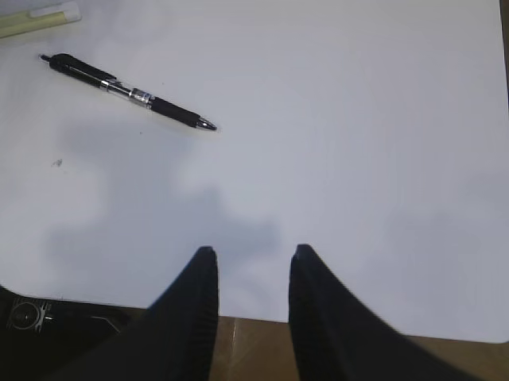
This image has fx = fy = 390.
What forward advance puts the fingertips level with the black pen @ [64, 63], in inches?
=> 8.6 inches.
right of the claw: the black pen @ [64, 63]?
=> No.
